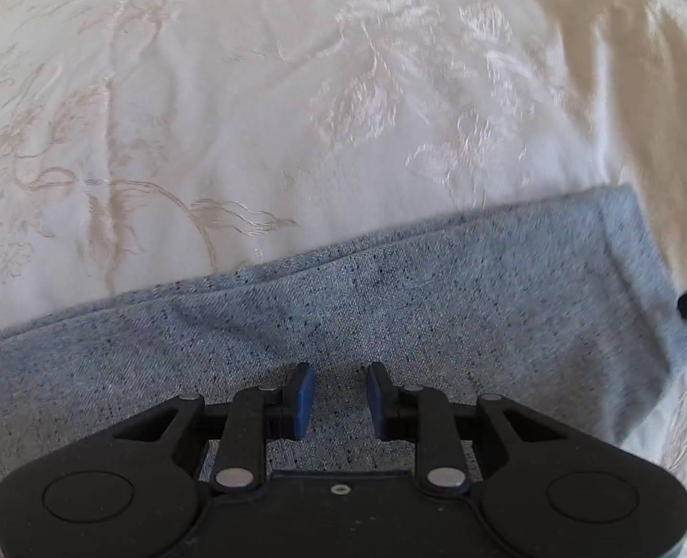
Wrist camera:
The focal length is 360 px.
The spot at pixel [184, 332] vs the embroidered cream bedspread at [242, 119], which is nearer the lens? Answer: spot at pixel [184, 332]
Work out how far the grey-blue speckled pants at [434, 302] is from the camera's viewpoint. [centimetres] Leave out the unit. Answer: 14
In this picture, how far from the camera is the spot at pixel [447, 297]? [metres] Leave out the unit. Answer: 0.14
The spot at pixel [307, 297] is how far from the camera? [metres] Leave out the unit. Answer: 0.14
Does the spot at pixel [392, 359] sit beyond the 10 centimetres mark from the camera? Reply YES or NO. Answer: YES
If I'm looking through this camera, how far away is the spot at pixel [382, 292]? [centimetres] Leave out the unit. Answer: 14
